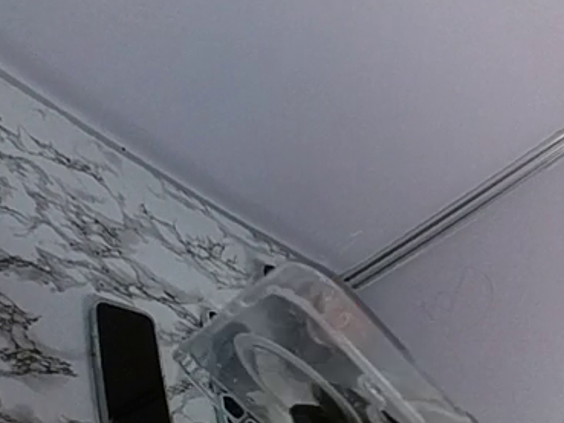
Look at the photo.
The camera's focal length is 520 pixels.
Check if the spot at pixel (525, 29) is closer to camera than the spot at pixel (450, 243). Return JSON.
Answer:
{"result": true}
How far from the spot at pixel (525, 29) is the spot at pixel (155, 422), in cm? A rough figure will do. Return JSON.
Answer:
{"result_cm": 71}
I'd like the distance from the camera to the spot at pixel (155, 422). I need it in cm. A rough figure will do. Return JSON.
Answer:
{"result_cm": 43}
